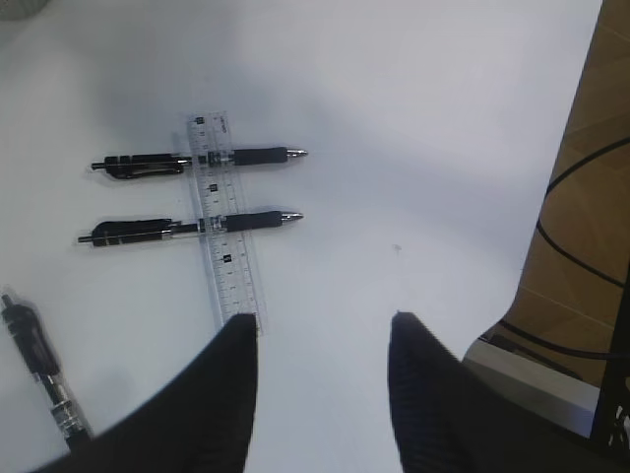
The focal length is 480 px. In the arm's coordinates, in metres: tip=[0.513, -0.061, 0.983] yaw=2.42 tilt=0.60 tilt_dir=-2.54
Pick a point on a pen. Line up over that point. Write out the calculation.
Pen: at (21, 319)
Spot straight below the gripper: (267, 332)
Error right in the picture ≈ -0.149 m
Error up in the picture ≈ 0.007 m
Picture right, in the arm's axes = (cos(yaw), sin(yaw)) = (cos(2.42), sin(2.42)) = (-0.751, 0.661)
Picture up, in the arm's axes = (-sin(yaw), cos(yaw)) = (-0.661, -0.751)
Move = error right · picture right + error up · picture up = -0.149 · (-0.751, 0.661) + 0.007 · (-0.661, -0.751) = (0.107, -0.104) m
New position = tip + move = (0.513, -0.061) + (0.107, -0.104) = (0.620, -0.165) m
Length of the move = √(0.107² + (-0.104)²) = 0.149 m
Lined up before the move (within 0.02 m)? 0.149 ≥ 0.02, so no
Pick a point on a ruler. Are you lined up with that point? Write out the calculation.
Ruler: at (228, 251)
Spot straight below the gripper: (267, 332)
Error right in the picture ≈ -0.028 m
Error up in the picture ≈ 0.054 m
Picture right, in the arm's axes = (cos(yaw), sin(yaw)) = (cos(2.42), sin(2.42)) = (-0.751, 0.661)
Picture up, in the arm's axes = (-sin(yaw), cos(yaw)) = (-0.661, -0.751)
Move = error right · picture right + error up · picture up = -0.028 · (-0.751, 0.661) + 0.054 · (-0.661, -0.751) = (-0.015, -0.059) m
New position = tip + move = (0.513, -0.061) + (-0.015, -0.059) = (0.498, -0.120) m
Length of the move = √((-0.015)² + (-0.059)²) = 0.061 m
Lined up (within 0.02 m)? 0.061 ≥ 0.02, so no
